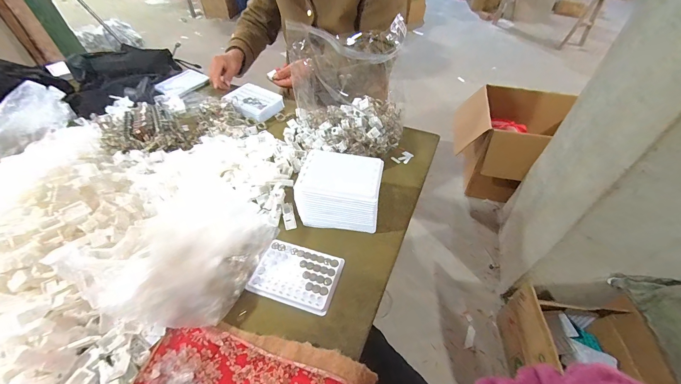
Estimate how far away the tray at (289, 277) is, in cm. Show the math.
Edges: (259, 262), (335, 289)
Real size ≈ 12.5 cm
Size in the image = √((335 − 259)² + (289 − 262)²) = 81 px
Focal length ≈ 290 px
Depth = focal length × real size / size in the image = 290 × 12.5 / 81 = 44.8 cm
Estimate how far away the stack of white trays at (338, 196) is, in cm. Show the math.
Edges: (293, 186), (379, 196)
Real size ≈ 14.8 cm
Size in the image = √((379 − 293)² + (196 − 186)²) = 87 px
Depth = focal length × real size / size in the image = 290 × 14.8 / 87 = 49.3 cm
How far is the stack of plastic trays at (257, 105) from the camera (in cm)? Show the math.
Edges: (229, 92), (279, 112)
Real size ≈ 13.9 cm
Size in the image = √((279 − 229)² + (112 − 92)²) = 54 px
Depth = focal length × real size / size in the image = 290 × 13.9 / 54 = 74.6 cm
